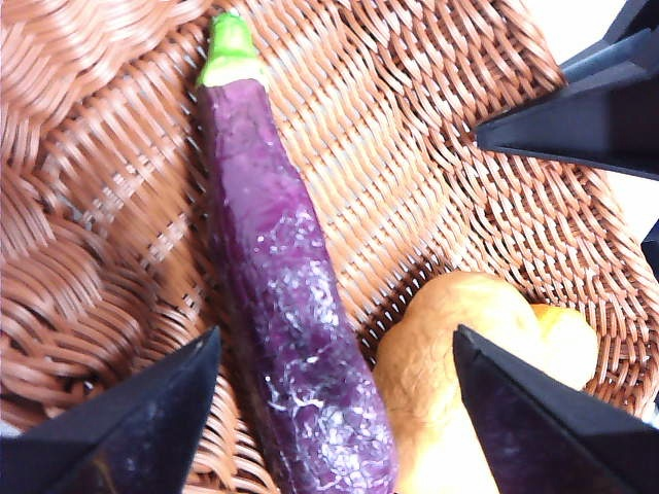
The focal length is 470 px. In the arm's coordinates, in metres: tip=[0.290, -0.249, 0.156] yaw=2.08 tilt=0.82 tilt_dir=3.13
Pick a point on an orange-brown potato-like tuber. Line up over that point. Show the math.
Orange-brown potato-like tuber: at (422, 358)
Going straight down, the gripper lands at: (337, 342)
Gap right in the picture ~ 0.030 m
Gap up in the picture ~ -0.003 m
Picture right, in the arm's axes = (cos(yaw), sin(yaw)) = (cos(2.08), sin(2.08)) = (-0.487, 0.873)
Picture up, in the arm's axes = (-sin(yaw), cos(yaw)) = (-0.873, -0.487)
Move = gap right * picture right + gap up * picture up = 0.030 * (-0.487, 0.873) + (-0.003) * (-0.873, -0.487) = (-0.012, 0.028) m
New position = tip + move = (0.290, -0.249) + (-0.012, 0.028) = (0.278, -0.221) m
Length of the move = sqrt((-0.012)**2 + 0.028**2) = 0.030 m
Lined up already (within 0.02 m)? 0.030 >= 0.02, so no
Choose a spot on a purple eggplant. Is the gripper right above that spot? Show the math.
Purple eggplant: at (278, 298)
Going straight down, the gripper lands at: (337, 342)
Gap right in the picture ~ -0.023 m
Gap up in the picture ~ 0.007 m
Picture right, in the arm's axes = (cos(yaw), sin(yaw)) = (cos(2.08), sin(2.08)) = (-0.487, 0.873)
Picture up, in the arm's axes = (-sin(yaw), cos(yaw)) = (-0.873, -0.487)
Move = gap right * picture right + gap up * picture up = -0.023 * (-0.487, 0.873) + 0.007 * (-0.873, -0.487) = (0.005, -0.023) m
New position = tip + move = (0.290, -0.249) + (0.005, -0.023) = (0.295, -0.272) m
Length of the move = sqrt(0.005**2 + (-0.023)**2) = 0.024 m
Lined up (within 0.02 m)? 0.024 >= 0.02, so no
